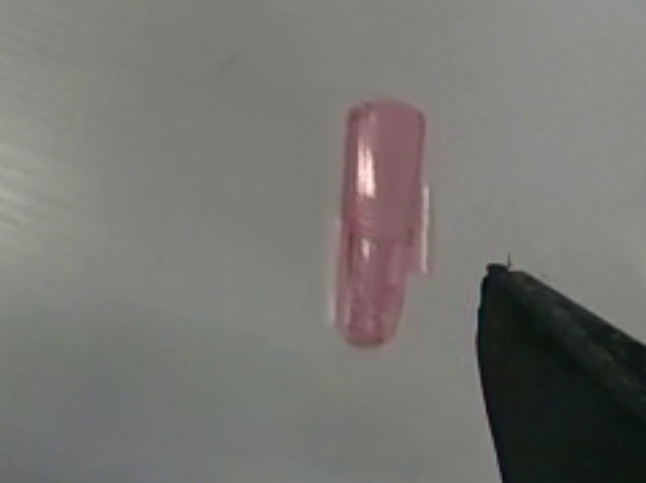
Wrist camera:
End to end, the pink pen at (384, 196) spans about 8.5 centimeters.
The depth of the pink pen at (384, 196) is 36.6 centimeters.
